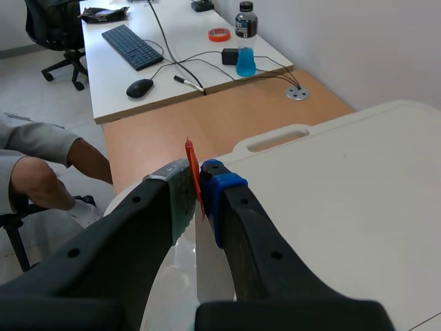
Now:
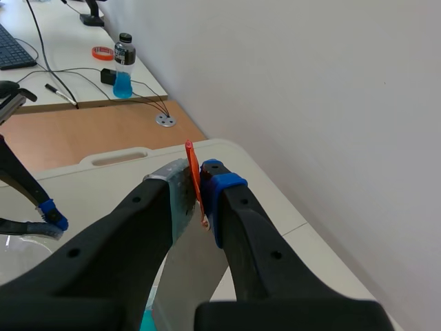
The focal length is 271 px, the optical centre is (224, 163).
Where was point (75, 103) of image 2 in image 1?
[202, 89]
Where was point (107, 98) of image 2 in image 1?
[232, 79]
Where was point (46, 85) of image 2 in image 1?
[175, 77]
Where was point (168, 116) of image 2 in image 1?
[299, 88]
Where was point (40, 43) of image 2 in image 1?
[163, 39]
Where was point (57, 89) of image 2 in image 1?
[185, 79]
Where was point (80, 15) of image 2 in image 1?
[192, 3]
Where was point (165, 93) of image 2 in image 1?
[291, 63]
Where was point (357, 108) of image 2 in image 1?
out of view
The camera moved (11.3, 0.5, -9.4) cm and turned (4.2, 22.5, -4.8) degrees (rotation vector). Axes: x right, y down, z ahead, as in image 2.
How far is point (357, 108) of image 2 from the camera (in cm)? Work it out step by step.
Same point in image 1: out of view, so can't triangulate
Estimated depth ≈ 53.9 cm
